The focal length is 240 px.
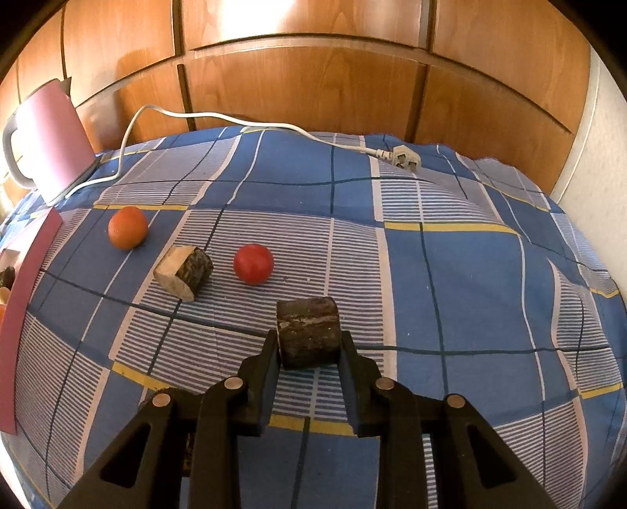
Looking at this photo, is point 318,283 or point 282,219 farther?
point 282,219

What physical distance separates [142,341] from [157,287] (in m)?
0.042

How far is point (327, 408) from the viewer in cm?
10.5

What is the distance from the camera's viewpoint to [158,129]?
336 mm

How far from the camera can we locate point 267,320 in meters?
0.136

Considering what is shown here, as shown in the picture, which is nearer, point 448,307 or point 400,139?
point 448,307

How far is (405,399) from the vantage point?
0.066 m

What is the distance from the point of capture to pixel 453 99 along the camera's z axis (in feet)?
0.818

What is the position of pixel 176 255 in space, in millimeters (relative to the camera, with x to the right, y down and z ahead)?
(-79, -11, 129)

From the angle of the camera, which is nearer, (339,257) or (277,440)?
(277,440)

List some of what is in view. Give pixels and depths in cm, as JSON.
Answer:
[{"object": "red ball-shaped fruit", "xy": [252, 264], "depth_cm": 13.9}, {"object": "dark bark-covered wood chunk", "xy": [307, 332], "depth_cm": 10.2}, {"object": "orange fruit", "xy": [127, 227], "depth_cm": 15.2}, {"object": "blue checked cloth", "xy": [450, 274], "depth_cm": 15.8}]

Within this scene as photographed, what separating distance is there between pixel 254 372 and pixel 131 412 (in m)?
0.090

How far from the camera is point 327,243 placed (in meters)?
0.174

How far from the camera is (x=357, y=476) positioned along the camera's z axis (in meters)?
0.081

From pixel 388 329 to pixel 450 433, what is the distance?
8.3 cm

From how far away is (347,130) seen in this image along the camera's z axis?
0.333 metres

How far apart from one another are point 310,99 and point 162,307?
0.343 m

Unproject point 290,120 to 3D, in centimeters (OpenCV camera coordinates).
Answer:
(-2.8, -24.3, 32.8)
